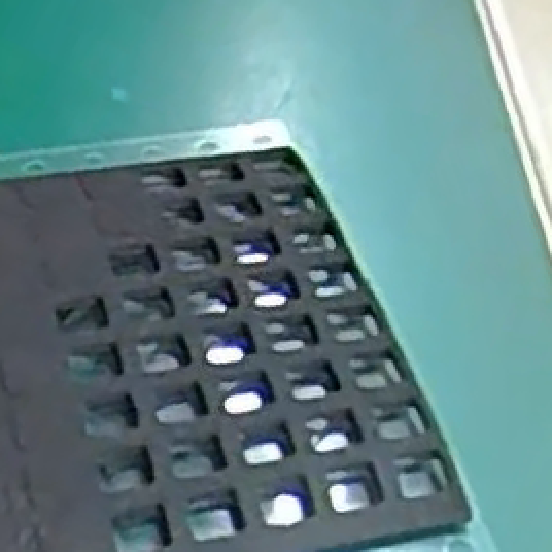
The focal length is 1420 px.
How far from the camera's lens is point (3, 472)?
0.538 ft

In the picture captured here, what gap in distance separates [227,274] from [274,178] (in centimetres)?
2.2

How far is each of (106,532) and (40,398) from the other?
2.1cm

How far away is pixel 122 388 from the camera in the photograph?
0.175 meters

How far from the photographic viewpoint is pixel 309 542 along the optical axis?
0.166 metres

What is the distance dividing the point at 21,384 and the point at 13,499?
17 mm

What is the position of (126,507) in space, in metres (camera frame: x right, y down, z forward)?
(-0.017, 0.027, 0.163)

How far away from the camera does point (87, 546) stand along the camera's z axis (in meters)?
0.159

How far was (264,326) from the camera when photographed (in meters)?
0.184

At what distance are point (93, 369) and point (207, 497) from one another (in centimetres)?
2.3

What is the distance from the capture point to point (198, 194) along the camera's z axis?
0.658ft

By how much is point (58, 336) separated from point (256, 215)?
0.036 metres

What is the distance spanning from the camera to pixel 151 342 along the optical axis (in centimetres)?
18.0

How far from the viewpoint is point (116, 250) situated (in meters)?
0.190

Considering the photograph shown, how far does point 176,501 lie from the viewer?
165mm

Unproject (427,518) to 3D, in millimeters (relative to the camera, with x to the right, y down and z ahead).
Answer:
(18, 29, 169)

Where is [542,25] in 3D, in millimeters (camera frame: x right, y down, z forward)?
(46, -43, 250)
